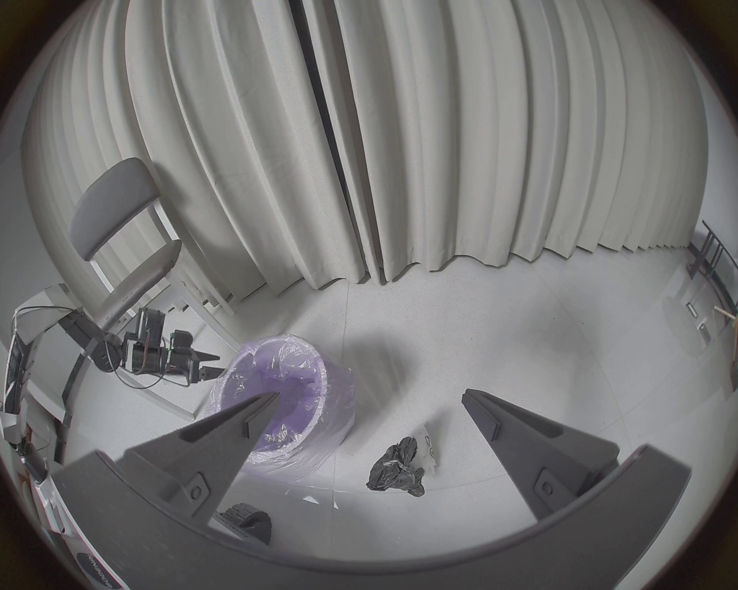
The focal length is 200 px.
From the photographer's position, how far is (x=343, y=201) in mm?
586

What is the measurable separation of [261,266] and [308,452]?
704 millimetres

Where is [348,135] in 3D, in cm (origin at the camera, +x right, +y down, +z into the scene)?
(-5.3, -41.0, 42.5)

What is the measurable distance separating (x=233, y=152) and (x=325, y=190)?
0.354 m

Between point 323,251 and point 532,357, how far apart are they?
0.788 metres

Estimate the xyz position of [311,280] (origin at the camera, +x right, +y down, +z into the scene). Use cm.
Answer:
(-23.1, -6.0, 78.2)

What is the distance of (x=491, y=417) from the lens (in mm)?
65

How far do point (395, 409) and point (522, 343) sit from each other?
1.382 ft

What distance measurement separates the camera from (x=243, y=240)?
65.7 centimetres

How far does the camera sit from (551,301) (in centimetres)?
56.9

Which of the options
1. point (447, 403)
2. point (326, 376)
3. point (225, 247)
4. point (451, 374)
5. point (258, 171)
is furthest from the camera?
point (225, 247)

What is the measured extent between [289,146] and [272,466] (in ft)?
2.507

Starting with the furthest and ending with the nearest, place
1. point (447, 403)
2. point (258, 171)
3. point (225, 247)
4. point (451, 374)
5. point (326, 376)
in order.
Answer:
point (225, 247) → point (258, 171) → point (451, 374) → point (447, 403) → point (326, 376)

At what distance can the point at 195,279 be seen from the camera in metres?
0.718

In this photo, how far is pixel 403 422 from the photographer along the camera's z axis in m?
0.430

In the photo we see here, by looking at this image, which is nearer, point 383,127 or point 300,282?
point 383,127

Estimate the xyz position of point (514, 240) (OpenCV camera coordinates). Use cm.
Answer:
(57.9, -21.7, 67.0)

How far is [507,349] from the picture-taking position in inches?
19.63

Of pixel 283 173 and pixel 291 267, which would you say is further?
pixel 291 267

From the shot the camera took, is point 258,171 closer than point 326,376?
No

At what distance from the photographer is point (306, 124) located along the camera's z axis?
418 millimetres

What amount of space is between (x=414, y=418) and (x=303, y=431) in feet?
0.970

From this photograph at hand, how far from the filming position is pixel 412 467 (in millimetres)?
263
